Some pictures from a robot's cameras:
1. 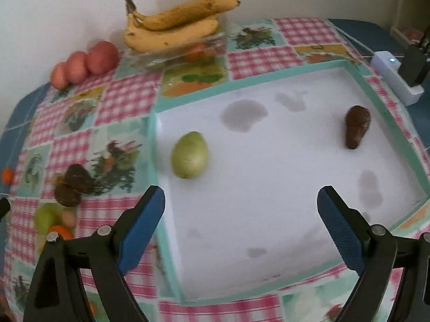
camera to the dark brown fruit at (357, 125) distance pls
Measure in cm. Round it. 21
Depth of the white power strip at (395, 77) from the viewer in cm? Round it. 27
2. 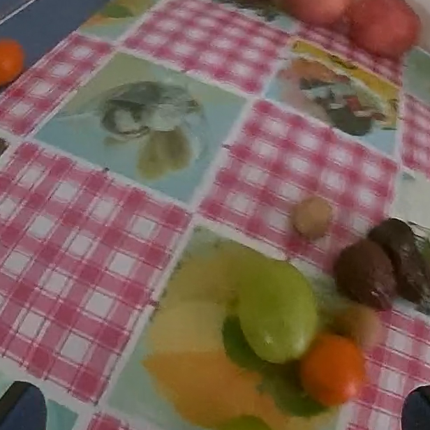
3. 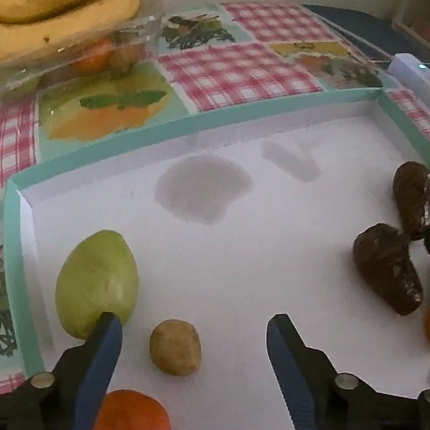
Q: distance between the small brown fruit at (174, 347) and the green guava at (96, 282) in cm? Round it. 4
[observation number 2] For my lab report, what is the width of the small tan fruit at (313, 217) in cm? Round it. 3
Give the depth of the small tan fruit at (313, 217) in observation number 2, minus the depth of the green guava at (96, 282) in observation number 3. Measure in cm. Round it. 12
